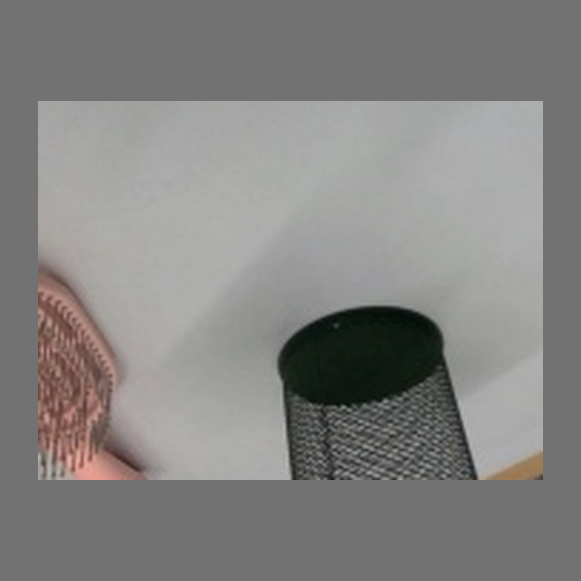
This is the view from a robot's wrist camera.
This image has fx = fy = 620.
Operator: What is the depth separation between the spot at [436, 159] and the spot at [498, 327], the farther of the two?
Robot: ~9.0 centimeters
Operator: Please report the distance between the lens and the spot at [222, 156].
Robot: ~20.7 centimeters
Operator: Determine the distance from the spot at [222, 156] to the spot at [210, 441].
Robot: ~21.7 centimeters
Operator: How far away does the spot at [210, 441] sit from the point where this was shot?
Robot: ~37.5 centimeters
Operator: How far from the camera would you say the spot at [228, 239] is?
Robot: ~23.8 centimeters
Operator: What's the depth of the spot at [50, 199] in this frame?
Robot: ~21.6 centimeters
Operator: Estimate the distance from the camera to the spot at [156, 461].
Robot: ~38.9 centimeters
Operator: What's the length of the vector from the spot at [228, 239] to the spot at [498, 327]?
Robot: ~15.0 centimeters
